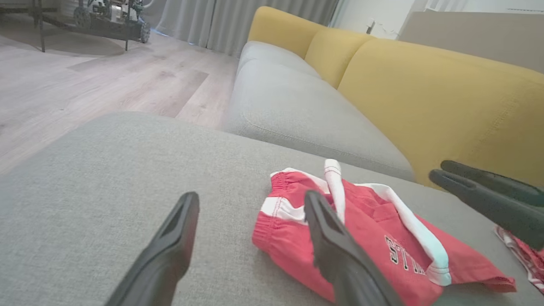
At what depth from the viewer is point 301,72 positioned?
63.53 inches

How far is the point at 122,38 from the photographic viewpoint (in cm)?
235.0

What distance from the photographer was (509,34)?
42.56 inches

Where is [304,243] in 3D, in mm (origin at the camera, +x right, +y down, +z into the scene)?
(27, 76, 221)

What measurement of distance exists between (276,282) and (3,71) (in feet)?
5.65

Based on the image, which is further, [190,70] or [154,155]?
[190,70]

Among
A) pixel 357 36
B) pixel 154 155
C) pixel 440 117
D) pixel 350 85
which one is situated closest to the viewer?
pixel 154 155

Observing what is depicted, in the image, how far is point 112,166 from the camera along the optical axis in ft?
1.00

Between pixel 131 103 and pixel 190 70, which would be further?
pixel 190 70

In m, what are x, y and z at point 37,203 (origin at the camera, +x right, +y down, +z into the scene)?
(-0.223, 0.047, 0.228)

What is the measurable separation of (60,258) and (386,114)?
3.744 feet

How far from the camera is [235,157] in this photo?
0.41 metres

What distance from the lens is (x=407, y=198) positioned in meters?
0.47

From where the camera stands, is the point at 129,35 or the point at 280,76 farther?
the point at 129,35

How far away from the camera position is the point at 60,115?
40.77 inches

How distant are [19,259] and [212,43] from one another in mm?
3873

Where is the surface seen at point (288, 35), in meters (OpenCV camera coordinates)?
(0.159, -1.176, 2.806)

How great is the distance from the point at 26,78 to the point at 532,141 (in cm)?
195.9

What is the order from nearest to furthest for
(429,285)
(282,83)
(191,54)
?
(429,285), (282,83), (191,54)

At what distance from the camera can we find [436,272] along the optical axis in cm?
26.6

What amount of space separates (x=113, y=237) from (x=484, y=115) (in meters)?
0.85

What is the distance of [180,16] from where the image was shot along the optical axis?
11.537ft
